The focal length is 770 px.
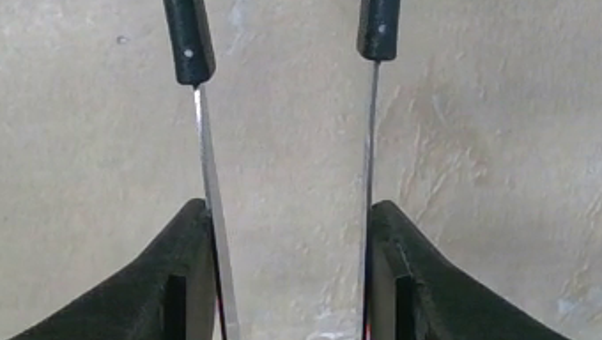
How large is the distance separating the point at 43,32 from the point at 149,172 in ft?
0.163

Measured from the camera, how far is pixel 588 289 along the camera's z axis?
0.741ft

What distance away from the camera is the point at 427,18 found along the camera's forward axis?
0.683ft

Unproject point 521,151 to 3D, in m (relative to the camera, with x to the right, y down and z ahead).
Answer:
(0.062, -0.005, 0.216)

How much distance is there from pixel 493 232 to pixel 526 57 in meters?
0.051

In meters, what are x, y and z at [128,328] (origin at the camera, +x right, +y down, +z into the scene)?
(-0.019, 0.017, 0.086)

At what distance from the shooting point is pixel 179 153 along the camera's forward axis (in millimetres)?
222

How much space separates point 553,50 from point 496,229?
53 mm

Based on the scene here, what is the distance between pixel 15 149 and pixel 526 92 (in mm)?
148

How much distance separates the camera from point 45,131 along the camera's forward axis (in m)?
0.222

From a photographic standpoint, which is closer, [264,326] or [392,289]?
[392,289]

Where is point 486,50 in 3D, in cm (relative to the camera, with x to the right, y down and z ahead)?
(5.1, -3.3, 21.0)

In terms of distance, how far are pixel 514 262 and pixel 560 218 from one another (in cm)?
1.8

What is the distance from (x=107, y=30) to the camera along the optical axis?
214mm

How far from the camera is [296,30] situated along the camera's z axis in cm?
21.1

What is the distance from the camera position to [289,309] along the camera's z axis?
0.233 metres

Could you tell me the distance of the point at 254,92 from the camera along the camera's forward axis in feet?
0.709

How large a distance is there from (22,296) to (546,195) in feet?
0.524

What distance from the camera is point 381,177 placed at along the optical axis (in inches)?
8.68
